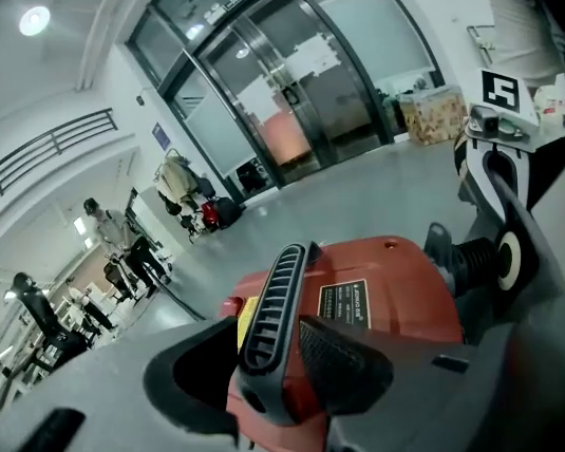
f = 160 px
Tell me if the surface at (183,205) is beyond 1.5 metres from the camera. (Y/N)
Y
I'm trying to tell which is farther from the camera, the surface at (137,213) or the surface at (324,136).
surface at (137,213)
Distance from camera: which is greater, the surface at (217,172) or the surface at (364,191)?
surface at (217,172)
